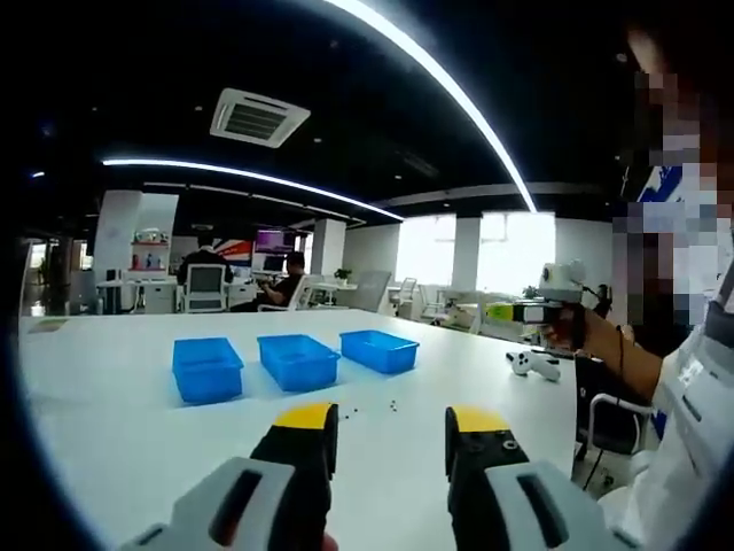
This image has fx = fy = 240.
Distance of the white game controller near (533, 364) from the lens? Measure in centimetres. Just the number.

49.7

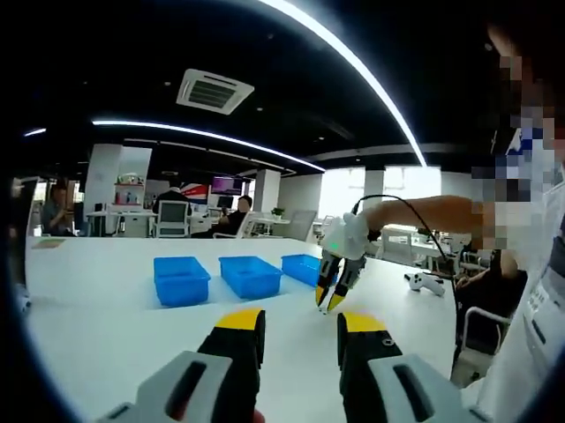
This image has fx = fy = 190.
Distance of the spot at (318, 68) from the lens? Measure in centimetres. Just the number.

160.9

